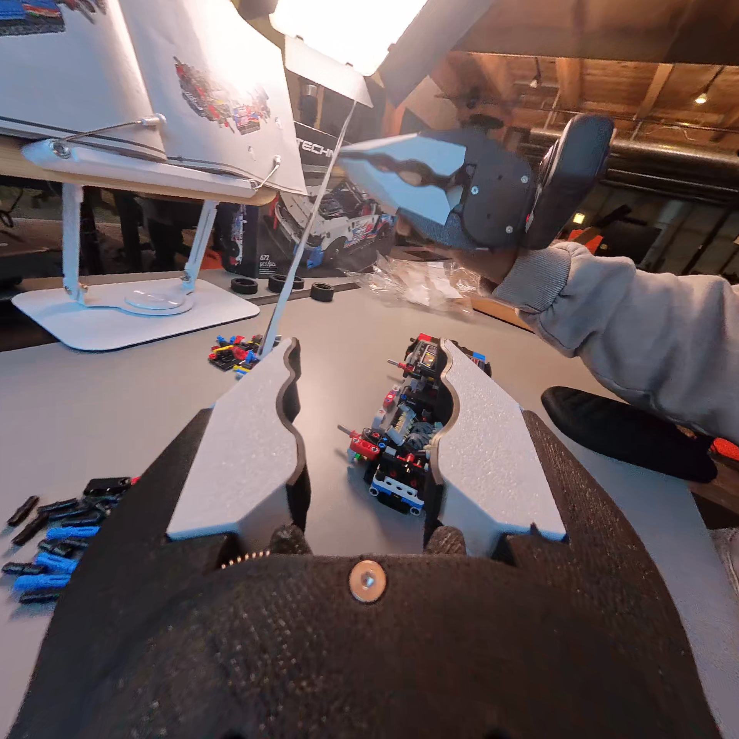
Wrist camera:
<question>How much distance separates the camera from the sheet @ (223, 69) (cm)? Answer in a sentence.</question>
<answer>The sheet @ (223, 69) has a depth from the camera of 35.1 cm.</answer>
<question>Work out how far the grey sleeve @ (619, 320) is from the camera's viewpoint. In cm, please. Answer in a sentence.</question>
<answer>The range from the camera to the grey sleeve @ (619, 320) is 31.0 cm.</answer>
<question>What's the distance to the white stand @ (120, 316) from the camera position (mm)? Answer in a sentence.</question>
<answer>Seen from the camera, the white stand @ (120, 316) lies at a depth of 359 mm.</answer>
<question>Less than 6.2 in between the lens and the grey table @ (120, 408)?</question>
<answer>No</answer>
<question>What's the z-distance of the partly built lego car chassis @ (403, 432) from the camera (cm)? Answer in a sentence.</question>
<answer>In camera coordinates, the partly built lego car chassis @ (403, 432) has a depth of 25.2 cm.</answer>
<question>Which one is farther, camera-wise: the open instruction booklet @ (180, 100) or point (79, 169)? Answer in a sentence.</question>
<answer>Of the open instruction booklet @ (180, 100) and point (79, 169), the camera is farther from the open instruction booklet @ (180, 100).</answer>
